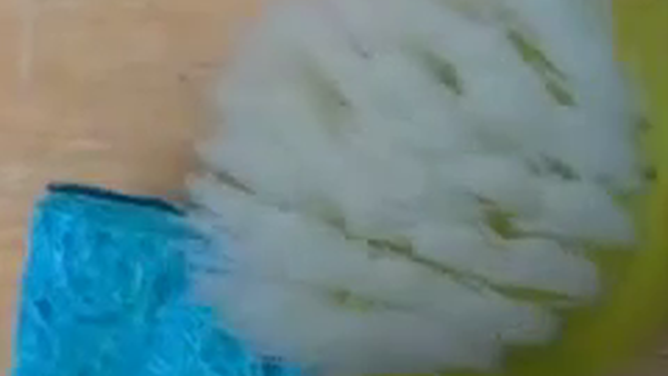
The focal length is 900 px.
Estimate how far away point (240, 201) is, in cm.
9.6
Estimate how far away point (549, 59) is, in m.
0.086
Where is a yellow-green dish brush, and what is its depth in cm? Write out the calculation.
Pixel: (441, 185)
Edge pixels: (228, 323), (642, 344)
Size in pixels = √((642 - 228)² + (344 - 323)²) = 415 px
Physical size ≈ 4.3 cm
Distance from the camera = focal length · physical size / size in pixels = 900 · 4.3 / 415 = 9.3 cm
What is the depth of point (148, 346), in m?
0.113
